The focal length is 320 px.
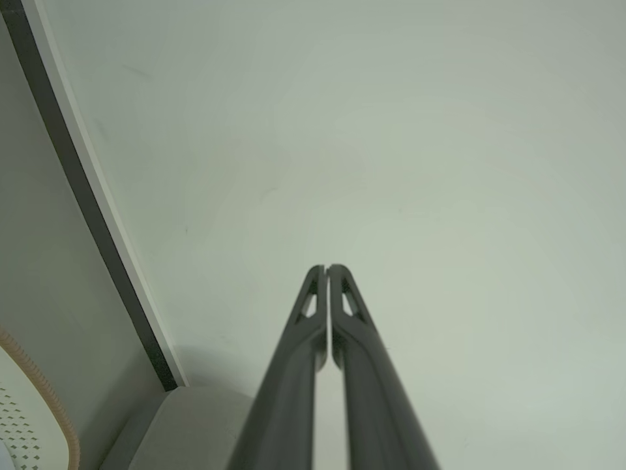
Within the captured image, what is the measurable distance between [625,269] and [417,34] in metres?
0.616

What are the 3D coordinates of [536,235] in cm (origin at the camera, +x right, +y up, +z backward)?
(42.6, -0.2, -58.9)

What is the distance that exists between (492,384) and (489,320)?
22.0cm

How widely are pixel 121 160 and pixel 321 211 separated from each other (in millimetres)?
370

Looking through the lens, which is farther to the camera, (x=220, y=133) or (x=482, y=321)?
(x=482, y=321)

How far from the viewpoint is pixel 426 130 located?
1.705ft

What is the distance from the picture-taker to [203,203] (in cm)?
60.3

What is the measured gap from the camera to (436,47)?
467 millimetres

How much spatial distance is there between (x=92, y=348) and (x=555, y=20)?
3.194 feet

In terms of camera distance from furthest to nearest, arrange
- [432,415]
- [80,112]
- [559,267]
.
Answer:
[432,415] → [559,267] → [80,112]

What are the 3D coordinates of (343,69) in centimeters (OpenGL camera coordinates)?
(4.6, 25.1, -48.9)

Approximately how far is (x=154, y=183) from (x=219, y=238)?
0.154 meters

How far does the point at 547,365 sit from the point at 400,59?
772 millimetres

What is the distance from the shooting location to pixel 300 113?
0.520 meters

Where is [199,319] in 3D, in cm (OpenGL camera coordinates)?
(-26.4, -19.8, -73.8)

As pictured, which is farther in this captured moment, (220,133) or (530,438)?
(530,438)

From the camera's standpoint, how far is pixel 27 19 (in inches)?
18.58

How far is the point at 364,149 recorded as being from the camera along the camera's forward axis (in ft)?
1.770

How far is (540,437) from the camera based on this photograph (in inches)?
33.86

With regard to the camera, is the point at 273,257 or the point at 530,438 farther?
the point at 530,438

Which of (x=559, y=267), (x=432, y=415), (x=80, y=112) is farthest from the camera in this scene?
(x=432, y=415)

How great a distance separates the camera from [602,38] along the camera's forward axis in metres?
0.445

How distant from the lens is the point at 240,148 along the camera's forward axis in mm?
552
